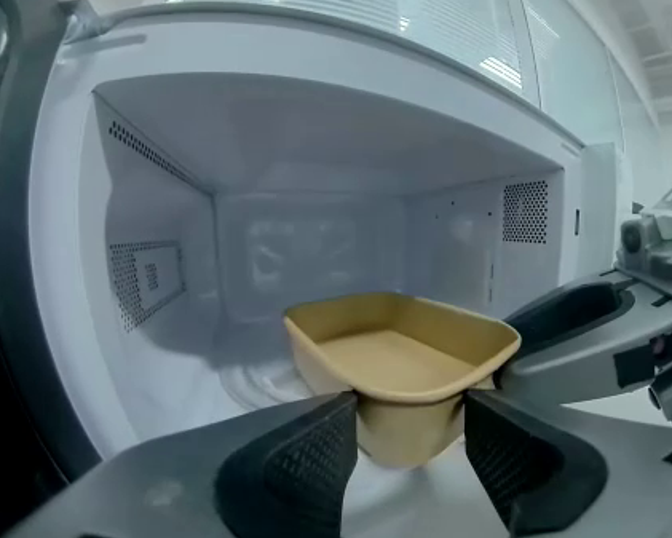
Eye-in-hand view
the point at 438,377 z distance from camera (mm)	122
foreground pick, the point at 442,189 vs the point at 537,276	point at 537,276
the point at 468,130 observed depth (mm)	107
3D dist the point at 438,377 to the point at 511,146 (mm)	152
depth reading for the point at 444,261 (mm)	293
